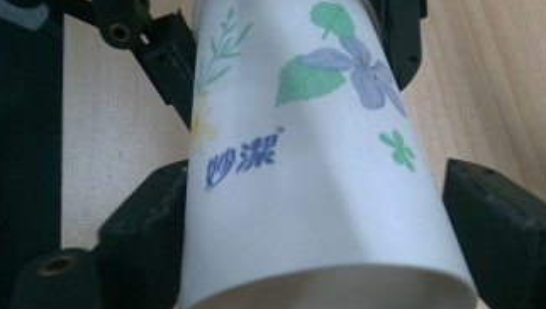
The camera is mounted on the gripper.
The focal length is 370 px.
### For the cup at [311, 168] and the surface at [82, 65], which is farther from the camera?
It would be the surface at [82, 65].

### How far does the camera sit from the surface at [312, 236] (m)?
0.053 metres from the camera.

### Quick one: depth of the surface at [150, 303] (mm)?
I'd estimate 67 millimetres.

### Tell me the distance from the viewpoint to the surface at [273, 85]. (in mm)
About 68 millimetres from the camera.

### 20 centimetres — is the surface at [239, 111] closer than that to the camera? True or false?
true

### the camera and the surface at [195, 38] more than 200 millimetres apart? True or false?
false

